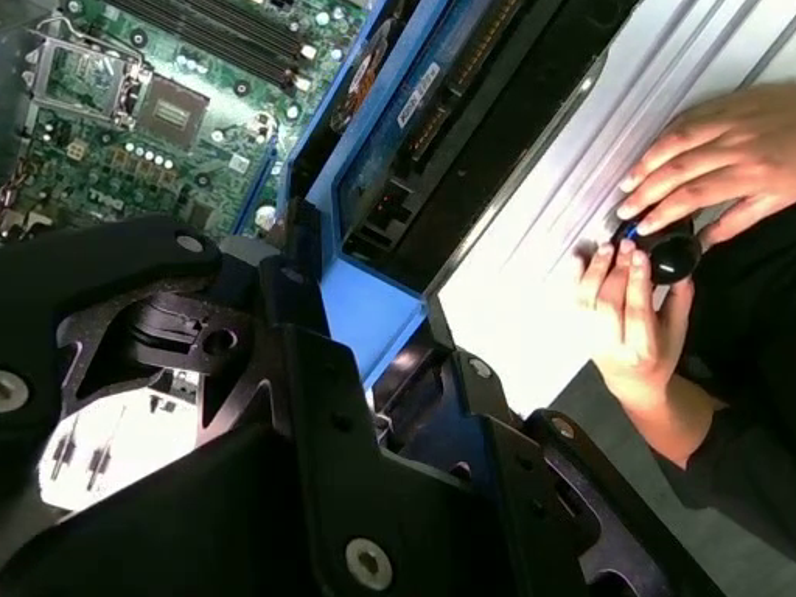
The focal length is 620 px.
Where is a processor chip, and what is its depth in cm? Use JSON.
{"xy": [171, 112], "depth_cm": 43.5}
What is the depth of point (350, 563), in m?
0.065
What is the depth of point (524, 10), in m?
0.116
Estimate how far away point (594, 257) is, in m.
0.503
